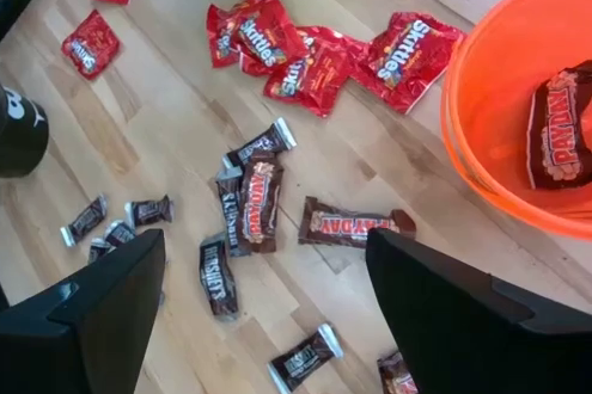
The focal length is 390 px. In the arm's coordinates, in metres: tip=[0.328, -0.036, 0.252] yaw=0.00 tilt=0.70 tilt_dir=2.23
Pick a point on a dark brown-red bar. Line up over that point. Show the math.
Dark brown-red bar: pixel (560, 106)
Where the gripper would land: (387, 250)
Error right in the picture ~ 0.125 m
Error up in the picture ~ 0.099 m
Picture right, in the arm's axes = (cos(yaw), sin(yaw)) = (cos(0.00), sin(0.00)) = (1.000, 0.000)
Picture up, in the arm's axes = (-sin(yaw), cos(yaw)) = (0.000, 1.000)
Move = error right * picture right + error up * picture up = 0.125 * (1.000, 0.000) + 0.099 * (0.000, 1.000) = (0.125, 0.099) m
Goal = tip + move = (0.328, -0.036) + (0.125, 0.099) = (0.453, 0.063) m
Distance to move = sqrt(0.125**2 + 0.099**2) = 0.159 m
Lined up already (within 0.02 m)? 0.159 >= 0.02, so no
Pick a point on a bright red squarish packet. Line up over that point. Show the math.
Bright red squarish packet: pixel (412, 39)
Where the gripper would land: (387, 250)
Error right in the picture ~ 0.034 m
Error up in the picture ~ 0.177 m
Picture right, in the arm's axes = (cos(yaw), sin(yaw)) = (cos(0.00), sin(0.00)) = (1.000, 0.000)
Picture up, in the arm's axes = (-sin(yaw), cos(yaw)) = (0.000, 1.000)
Move = error right * picture right + error up * picture up = 0.034 * (1.000, 0.000) + 0.177 * (0.000, 1.000) = (0.034, 0.177) m
Goal = tip + move = (0.328, -0.036) + (0.034, 0.177) = (0.362, 0.141) m
Distance to move = sqrt(0.034**2 + 0.177**2) = 0.180 m
Lined up already (within 0.02 m)? 0.180 >= 0.02, so no
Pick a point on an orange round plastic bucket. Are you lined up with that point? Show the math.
Orange round plastic bucket: pixel (480, 125)
Where the gripper would land: (387, 250)
Error right in the picture ~ 0.077 m
Error up in the picture ~ 0.097 m
Picture right, in the arm's axes = (cos(yaw), sin(yaw)) = (cos(0.00), sin(0.00)) = (1.000, 0.000)
Picture up, in the arm's axes = (-sin(yaw), cos(yaw)) = (0.000, 1.000)
Move = error right * picture right + error up * picture up = 0.077 * (1.000, 0.000) + 0.097 * (0.000, 1.000) = (0.077, 0.097) m
Goal = tip + move = (0.328, -0.036) + (0.077, 0.097) = (0.405, 0.061) m
Distance to move = sqrt(0.077**2 + 0.097**2) = 0.124 m
Lined up (within 0.02 m)? 0.124 >= 0.02, so no
